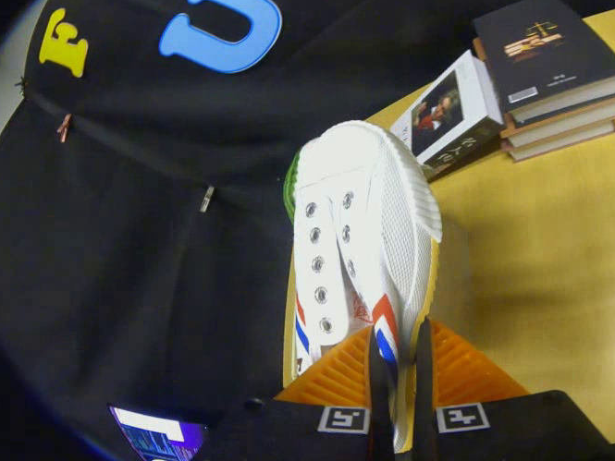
- further back: the loose book at (448, 115) or the white shoe at (357, 233): the loose book
- further back: the spot at pixel (231, 157) or the spot at pixel (485, 190): the spot at pixel (231, 157)
- further back: the spot at pixel (559, 348) or the spot at pixel (261, 144): the spot at pixel (261, 144)
- further back: the spot at pixel (311, 74) or the spot at pixel (549, 2): the spot at pixel (311, 74)
- the spot at pixel (182, 122) range from camera: 947mm
